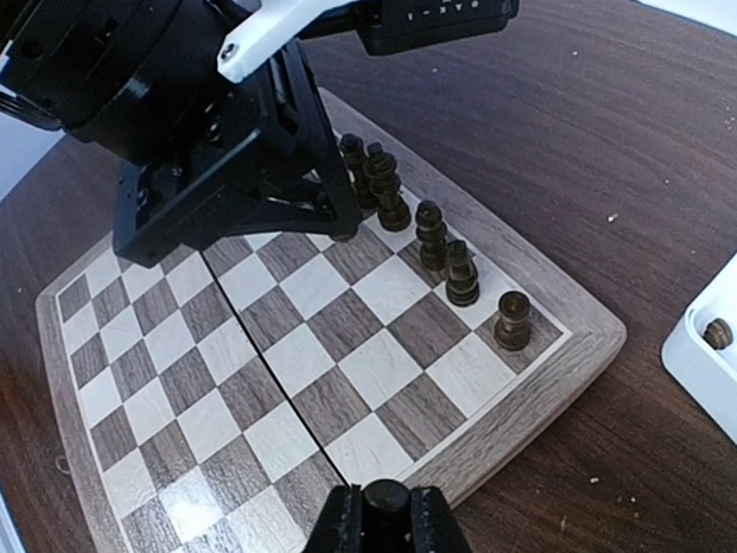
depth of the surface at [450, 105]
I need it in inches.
It's 13.4 in away.
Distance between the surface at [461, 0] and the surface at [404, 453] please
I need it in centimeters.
I get 17.4 cm.
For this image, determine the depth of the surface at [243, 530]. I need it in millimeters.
Somewhere near 191 mm.
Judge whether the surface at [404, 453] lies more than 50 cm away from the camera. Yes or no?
No
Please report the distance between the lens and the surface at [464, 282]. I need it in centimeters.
Roughly 20.9 cm from the viewpoint.
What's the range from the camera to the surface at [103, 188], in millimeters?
Looks like 405 mm.
